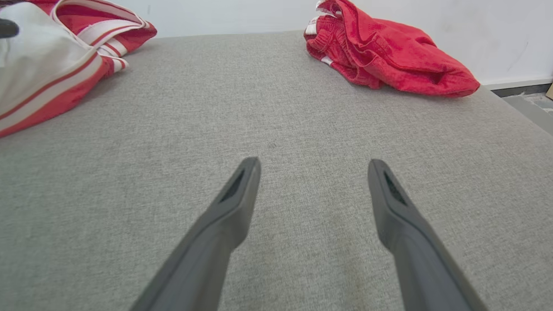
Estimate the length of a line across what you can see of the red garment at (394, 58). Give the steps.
Real span ≈ 20.7 cm
Edge pixels: (309, 24), (473, 91)
Apparent span = √((473 - 309)² + (91 - 24)²) = 177 px
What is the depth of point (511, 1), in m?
0.760
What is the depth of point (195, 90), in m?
0.260
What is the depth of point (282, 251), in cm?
15.6
